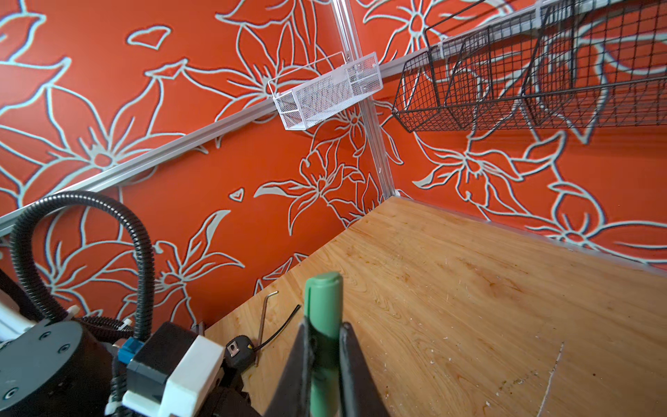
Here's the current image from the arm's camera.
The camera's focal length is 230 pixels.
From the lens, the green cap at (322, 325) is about 8.5 cm away.
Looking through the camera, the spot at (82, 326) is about 17.8 cm away.
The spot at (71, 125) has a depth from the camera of 46.8 cm.
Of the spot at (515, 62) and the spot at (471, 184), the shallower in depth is the spot at (515, 62).
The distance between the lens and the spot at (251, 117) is 60.7 cm.
